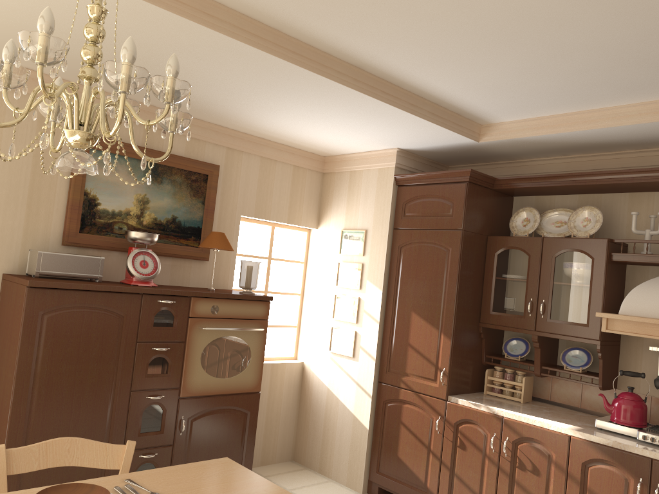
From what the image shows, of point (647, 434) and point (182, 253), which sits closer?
point (647, 434)

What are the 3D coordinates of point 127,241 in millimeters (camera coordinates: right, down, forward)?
(-1278, -35, 3617)

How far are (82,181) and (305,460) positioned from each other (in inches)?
106

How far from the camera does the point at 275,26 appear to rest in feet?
8.33

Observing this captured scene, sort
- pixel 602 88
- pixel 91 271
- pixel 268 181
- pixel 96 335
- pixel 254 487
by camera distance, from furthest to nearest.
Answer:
1. pixel 268 181
2. pixel 91 271
3. pixel 96 335
4. pixel 602 88
5. pixel 254 487

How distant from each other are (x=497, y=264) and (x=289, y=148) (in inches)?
71.1

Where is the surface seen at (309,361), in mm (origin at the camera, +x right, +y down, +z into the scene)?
(-159, 927, 4632)

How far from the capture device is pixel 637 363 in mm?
3435

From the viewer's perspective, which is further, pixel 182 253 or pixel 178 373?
pixel 182 253

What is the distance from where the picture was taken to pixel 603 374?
3361 millimetres

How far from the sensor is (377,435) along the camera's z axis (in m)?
4.07

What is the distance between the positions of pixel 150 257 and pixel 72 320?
623 millimetres

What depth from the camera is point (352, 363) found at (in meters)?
4.28

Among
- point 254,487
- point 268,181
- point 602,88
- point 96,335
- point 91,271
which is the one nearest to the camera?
point 254,487

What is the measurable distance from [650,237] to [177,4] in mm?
2823

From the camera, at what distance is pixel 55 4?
2305mm

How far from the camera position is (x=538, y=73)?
2757mm

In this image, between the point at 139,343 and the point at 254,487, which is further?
the point at 139,343

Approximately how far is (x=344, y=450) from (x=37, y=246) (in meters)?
2.54

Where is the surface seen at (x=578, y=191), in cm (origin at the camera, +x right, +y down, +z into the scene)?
(162, -36, 371)

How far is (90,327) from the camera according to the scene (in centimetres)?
304

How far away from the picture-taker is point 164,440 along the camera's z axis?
335cm

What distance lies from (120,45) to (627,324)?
2.98 m
